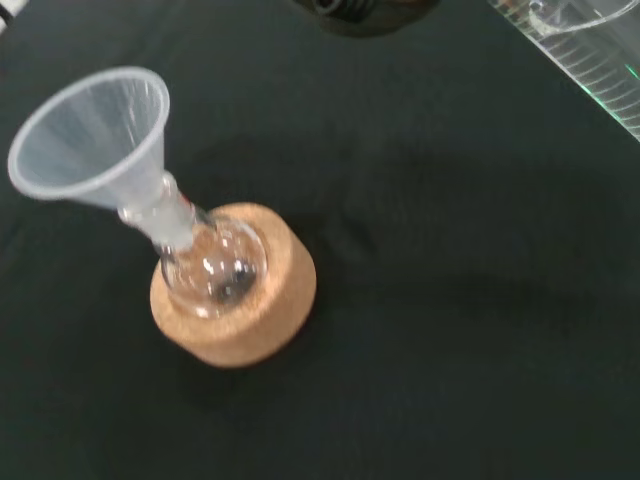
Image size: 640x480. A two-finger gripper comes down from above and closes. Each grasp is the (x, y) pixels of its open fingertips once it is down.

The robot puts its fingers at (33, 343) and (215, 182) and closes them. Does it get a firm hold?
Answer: No

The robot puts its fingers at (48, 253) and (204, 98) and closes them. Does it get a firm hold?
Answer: Yes

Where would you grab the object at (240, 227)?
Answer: [[55, 256], [216, 108]]

